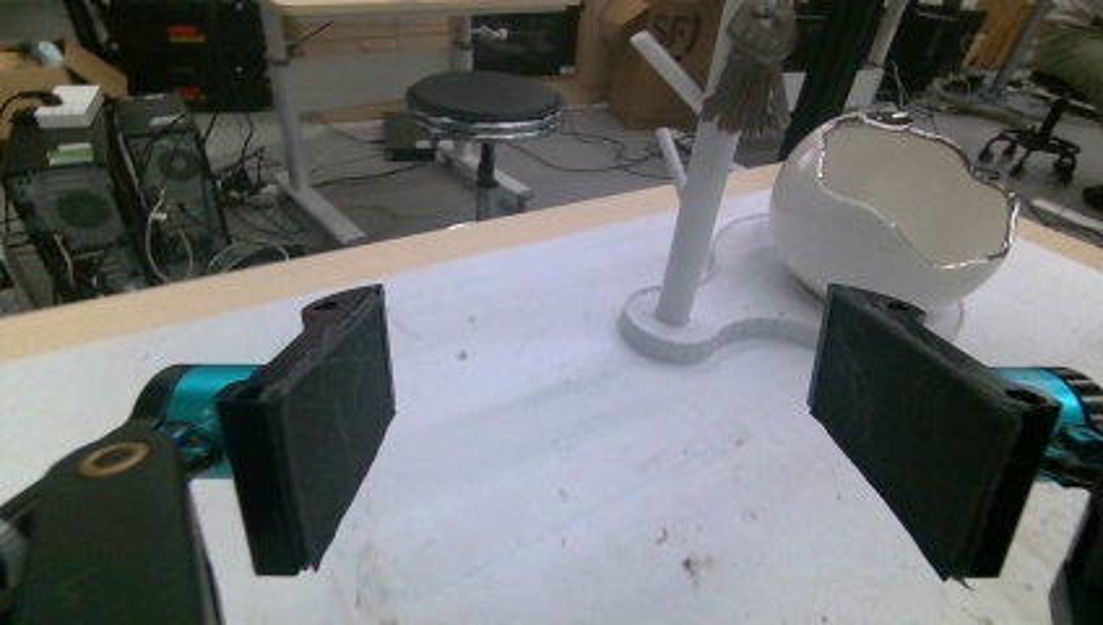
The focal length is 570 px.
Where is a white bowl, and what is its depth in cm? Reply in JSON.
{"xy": [893, 227], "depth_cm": 29.4}
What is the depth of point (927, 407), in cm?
7.7
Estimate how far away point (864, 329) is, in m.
0.09
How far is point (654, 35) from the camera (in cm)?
226.0
